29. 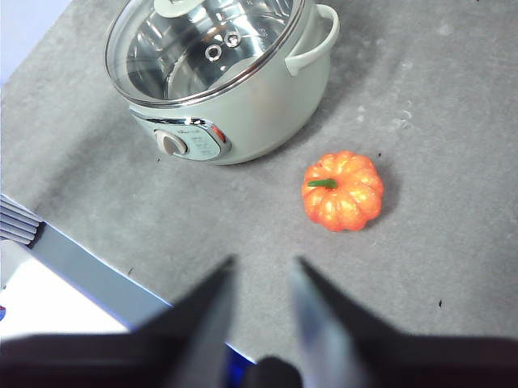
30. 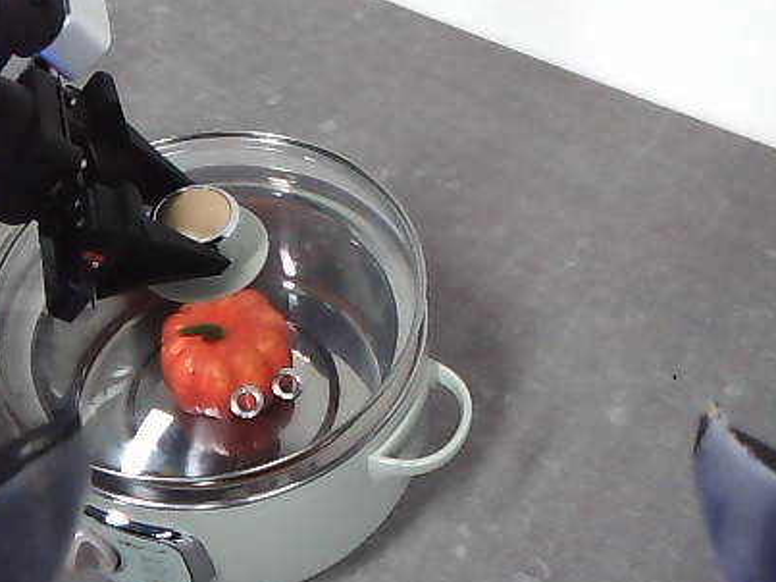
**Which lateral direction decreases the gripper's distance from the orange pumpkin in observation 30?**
left

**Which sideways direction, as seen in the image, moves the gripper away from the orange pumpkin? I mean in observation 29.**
left

